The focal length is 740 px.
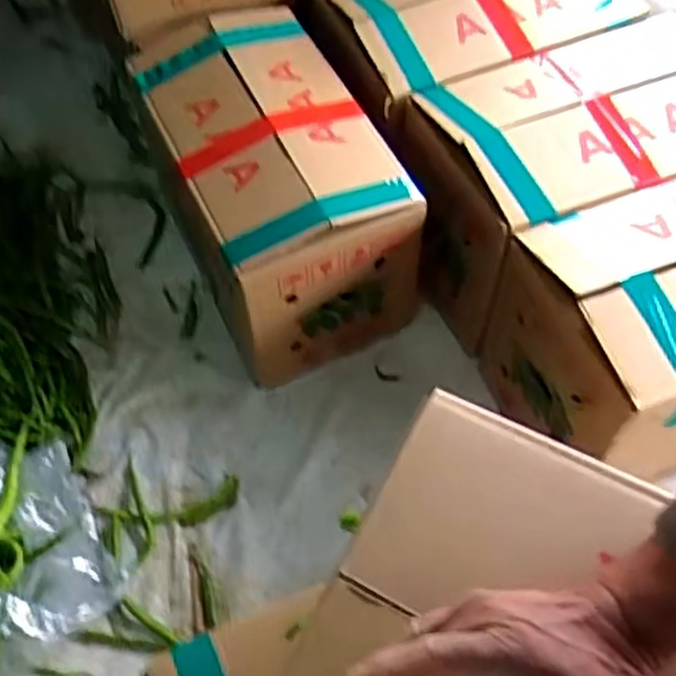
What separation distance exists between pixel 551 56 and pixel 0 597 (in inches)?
46.26

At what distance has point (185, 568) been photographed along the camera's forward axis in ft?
3.815

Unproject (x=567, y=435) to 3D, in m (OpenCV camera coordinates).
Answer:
(0.323, 0.139, 1.068)

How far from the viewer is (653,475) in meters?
1.197

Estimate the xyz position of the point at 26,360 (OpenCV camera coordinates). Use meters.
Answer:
(-0.542, 0.039, 1.267)

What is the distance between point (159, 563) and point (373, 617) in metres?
0.792

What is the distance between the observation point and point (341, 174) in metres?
1.125

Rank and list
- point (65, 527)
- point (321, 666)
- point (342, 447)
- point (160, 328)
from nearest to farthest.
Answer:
point (321, 666)
point (65, 527)
point (342, 447)
point (160, 328)

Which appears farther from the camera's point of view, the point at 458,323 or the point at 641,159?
the point at 458,323

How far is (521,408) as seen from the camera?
1.198 m

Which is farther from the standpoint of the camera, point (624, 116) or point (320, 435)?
point (320, 435)

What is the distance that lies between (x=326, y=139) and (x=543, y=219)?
1.129ft

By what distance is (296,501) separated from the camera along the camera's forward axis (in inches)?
49.03

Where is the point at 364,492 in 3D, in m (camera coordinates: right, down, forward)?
(0.042, 0.254, 1.216)

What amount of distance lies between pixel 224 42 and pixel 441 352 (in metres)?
0.654

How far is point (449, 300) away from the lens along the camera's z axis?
52.24 inches

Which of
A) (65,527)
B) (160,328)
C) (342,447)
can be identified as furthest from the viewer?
(160,328)

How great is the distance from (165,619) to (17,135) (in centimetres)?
125.8

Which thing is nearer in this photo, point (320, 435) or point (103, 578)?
point (103, 578)

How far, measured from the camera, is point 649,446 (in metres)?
1.052

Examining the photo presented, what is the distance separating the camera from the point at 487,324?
1.243 m

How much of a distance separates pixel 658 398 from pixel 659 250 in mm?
229

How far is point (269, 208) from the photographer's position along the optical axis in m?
1.103
